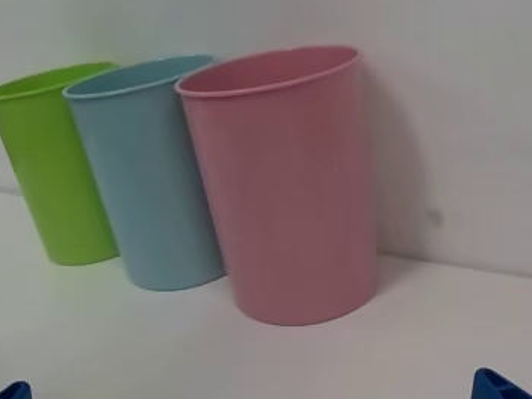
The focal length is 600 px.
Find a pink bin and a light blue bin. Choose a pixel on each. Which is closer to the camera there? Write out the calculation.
Pink bin: pixel (284, 162), depth ≈ 47.6 cm
Light blue bin: pixel (138, 145), depth ≈ 56.9 cm
Compare the depths: 47.6 < 56.9
Closer to the camera: pink bin
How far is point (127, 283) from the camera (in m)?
0.69
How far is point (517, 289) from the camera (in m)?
0.54
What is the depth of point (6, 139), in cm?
69.6
